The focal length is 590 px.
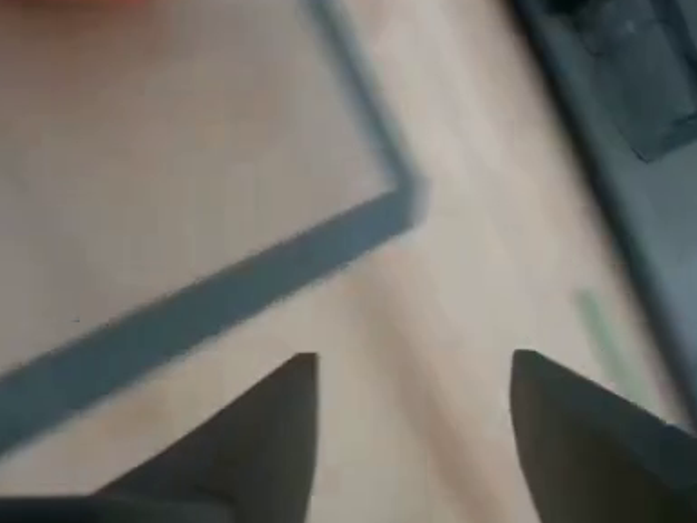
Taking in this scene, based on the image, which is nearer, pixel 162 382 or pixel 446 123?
pixel 162 382

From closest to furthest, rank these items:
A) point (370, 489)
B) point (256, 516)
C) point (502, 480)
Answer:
point (256, 516)
point (370, 489)
point (502, 480)

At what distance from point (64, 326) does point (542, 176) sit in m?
0.36

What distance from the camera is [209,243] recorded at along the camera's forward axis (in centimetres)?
26.6

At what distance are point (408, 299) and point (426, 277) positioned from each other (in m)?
0.02

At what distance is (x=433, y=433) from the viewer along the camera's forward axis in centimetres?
31.9

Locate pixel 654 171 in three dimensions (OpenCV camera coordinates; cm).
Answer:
(142.0, -41.9, 266.9)

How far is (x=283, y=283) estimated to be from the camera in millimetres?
284

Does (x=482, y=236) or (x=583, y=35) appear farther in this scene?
(x=583, y=35)

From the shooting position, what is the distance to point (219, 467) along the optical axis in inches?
2.44

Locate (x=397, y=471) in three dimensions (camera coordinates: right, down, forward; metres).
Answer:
(0.025, 0.108, 0.298)

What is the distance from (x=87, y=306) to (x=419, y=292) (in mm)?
180

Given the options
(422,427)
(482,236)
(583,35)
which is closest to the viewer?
(422,427)

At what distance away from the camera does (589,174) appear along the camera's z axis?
0.49 m

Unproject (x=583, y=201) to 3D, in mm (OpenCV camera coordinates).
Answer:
(198, -50, 485)

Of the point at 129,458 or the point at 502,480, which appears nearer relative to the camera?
the point at 129,458

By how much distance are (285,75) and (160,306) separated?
146mm

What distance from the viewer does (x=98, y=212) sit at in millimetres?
240

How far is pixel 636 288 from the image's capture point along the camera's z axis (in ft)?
1.62

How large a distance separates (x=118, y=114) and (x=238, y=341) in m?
0.11

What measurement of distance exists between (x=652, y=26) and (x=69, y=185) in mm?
3045

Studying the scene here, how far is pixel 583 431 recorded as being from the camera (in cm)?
7.6

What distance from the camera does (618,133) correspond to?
2.53 m
